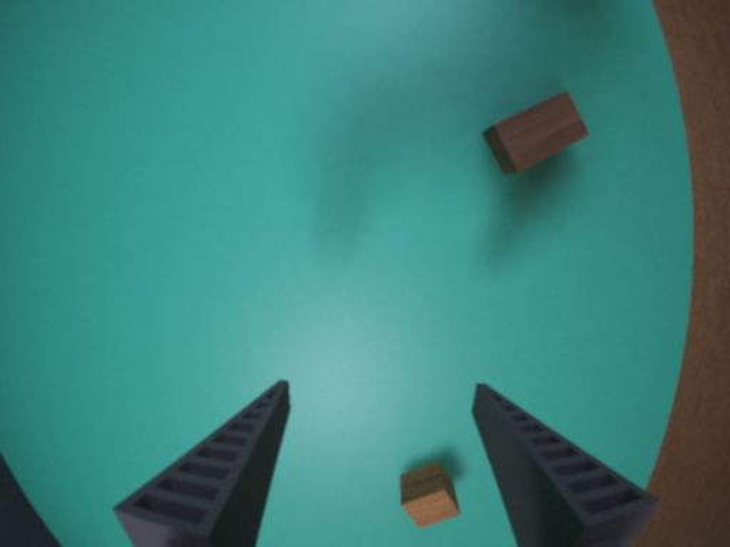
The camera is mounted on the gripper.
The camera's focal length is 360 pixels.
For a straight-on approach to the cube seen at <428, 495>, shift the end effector 3 centimetres right and 11 centimetres down.
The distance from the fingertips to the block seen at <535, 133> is 15 centimetres.
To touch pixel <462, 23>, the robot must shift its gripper 5 centimetres right, 19 centimetres up and 8 centimetres forward.
